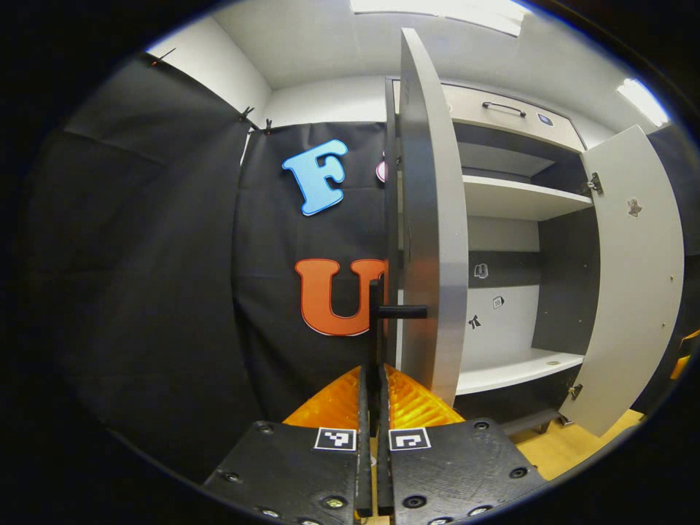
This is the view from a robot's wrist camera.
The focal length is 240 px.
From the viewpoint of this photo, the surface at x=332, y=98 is 1112 millimeters away.
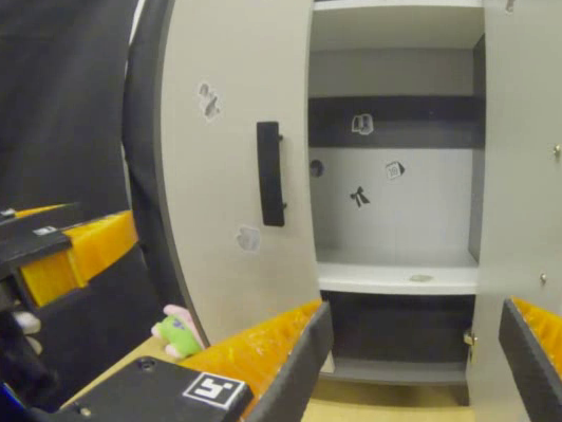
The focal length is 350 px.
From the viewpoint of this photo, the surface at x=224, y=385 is 88 millimeters away.
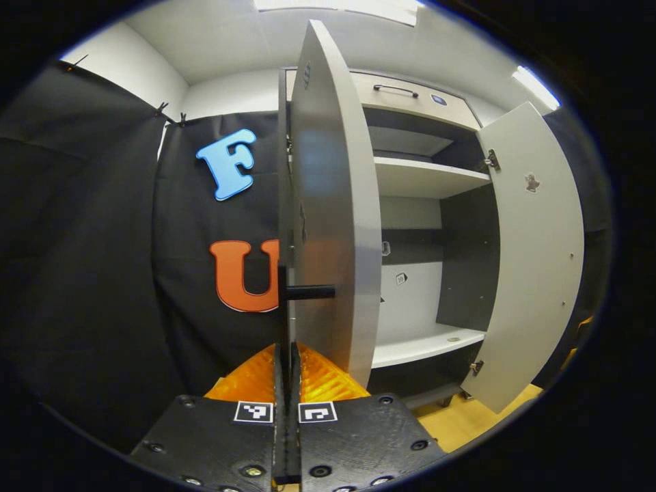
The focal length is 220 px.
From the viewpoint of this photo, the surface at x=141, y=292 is 543 millimeters away.
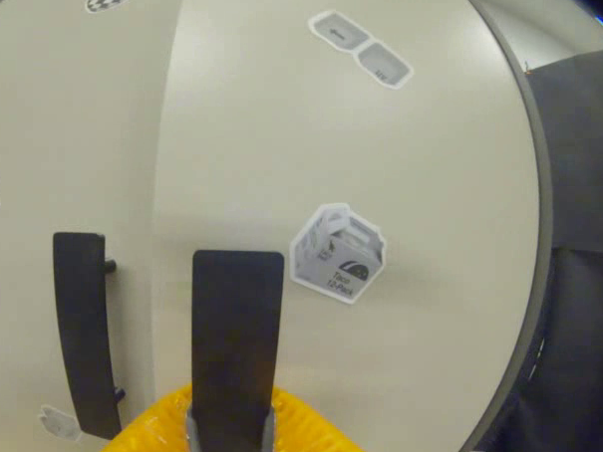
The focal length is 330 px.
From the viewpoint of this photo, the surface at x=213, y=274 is 102 millimeters away.
